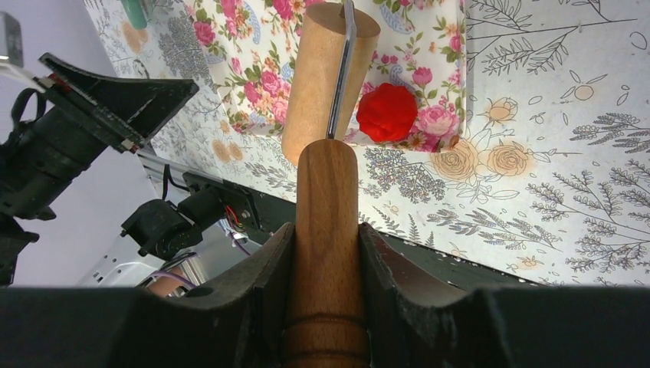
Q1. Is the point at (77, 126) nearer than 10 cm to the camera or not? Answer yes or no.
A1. No.

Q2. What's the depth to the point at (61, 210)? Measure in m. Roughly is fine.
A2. Roughly 0.68 m from the viewpoint.

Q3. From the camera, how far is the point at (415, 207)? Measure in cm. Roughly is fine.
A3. 33 cm from the camera.

